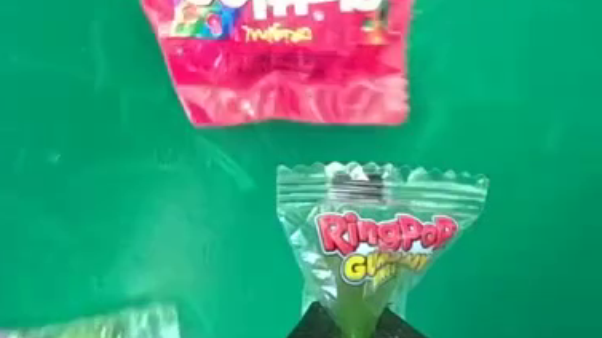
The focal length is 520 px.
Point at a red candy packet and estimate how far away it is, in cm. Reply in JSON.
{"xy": [278, 16], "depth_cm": 14.2}
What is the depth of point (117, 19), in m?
0.15
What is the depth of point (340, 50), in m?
0.15
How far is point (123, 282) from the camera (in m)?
0.18
